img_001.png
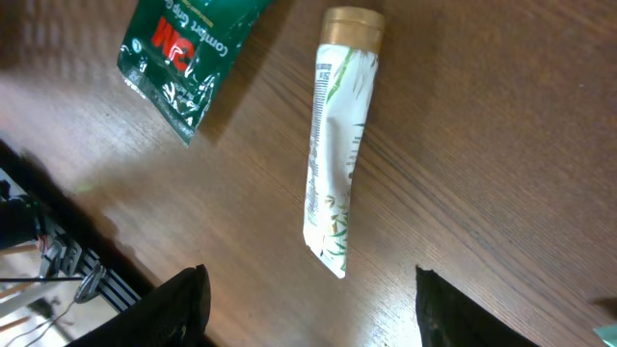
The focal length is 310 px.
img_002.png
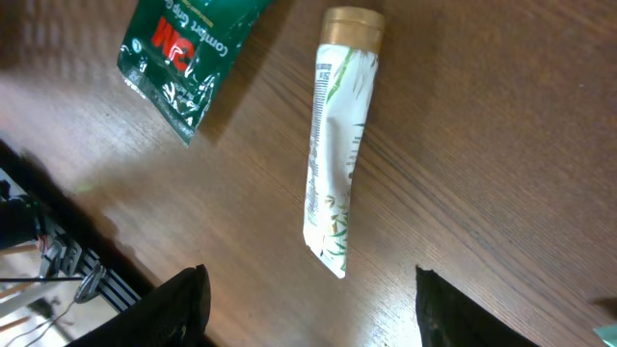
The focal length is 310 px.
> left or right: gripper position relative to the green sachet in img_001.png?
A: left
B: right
B
